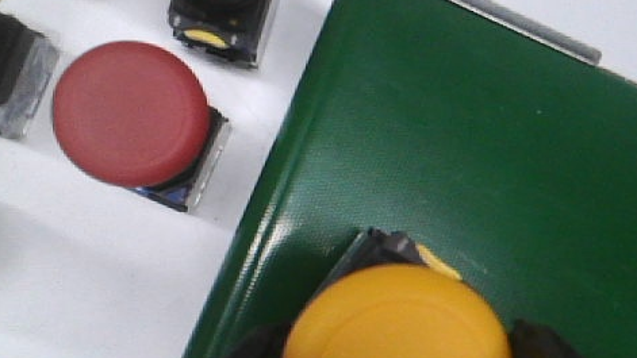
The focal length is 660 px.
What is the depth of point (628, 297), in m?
0.196
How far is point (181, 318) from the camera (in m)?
0.240
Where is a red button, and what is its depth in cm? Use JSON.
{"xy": [131, 115], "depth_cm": 17.0}
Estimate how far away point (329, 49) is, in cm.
18.8
